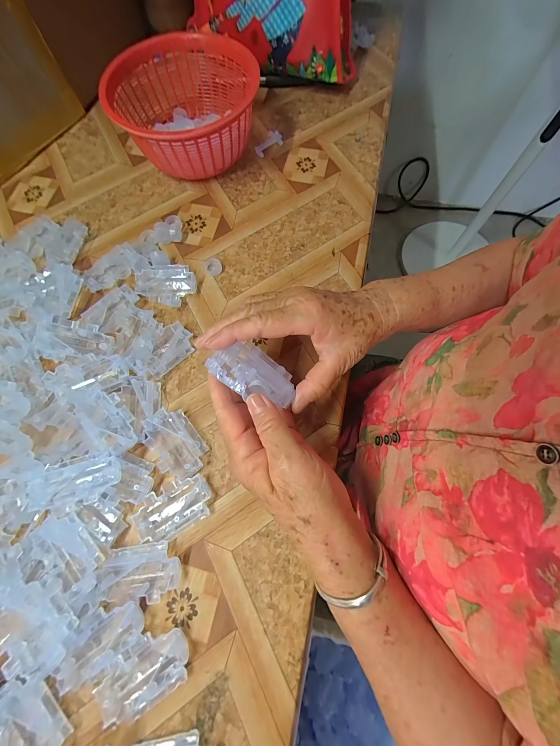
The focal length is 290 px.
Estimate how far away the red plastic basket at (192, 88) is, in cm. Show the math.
Opposite edges: (98, 91), (257, 91)
Physical span ≈ 21.9 cm
Apparent span = 257 − 98 = 159 px
Depth = focal length × physical span / apparent span = 290 × 21.9 / 159 = 39.9 cm
